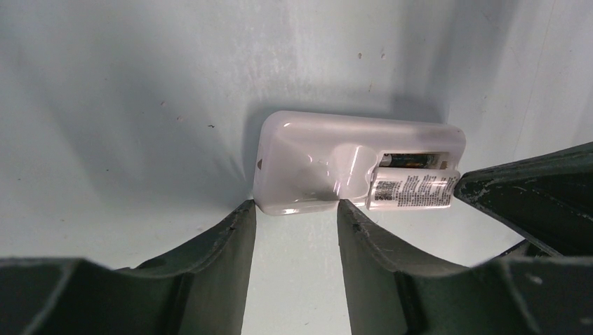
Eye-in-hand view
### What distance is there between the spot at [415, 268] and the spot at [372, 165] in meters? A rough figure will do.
The distance is about 0.08m.

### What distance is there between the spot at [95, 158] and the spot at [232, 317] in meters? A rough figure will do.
The distance is about 0.08m.

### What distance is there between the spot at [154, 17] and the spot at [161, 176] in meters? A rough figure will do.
The distance is about 0.06m.

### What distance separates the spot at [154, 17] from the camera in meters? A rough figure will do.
It's about 0.10m away.

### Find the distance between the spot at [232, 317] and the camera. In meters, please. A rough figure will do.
Somewhere near 0.10m.

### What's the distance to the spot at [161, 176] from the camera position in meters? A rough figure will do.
0.13m or so.

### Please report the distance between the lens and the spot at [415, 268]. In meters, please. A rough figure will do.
About 0.07m.

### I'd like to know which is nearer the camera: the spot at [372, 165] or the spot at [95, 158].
the spot at [95, 158]

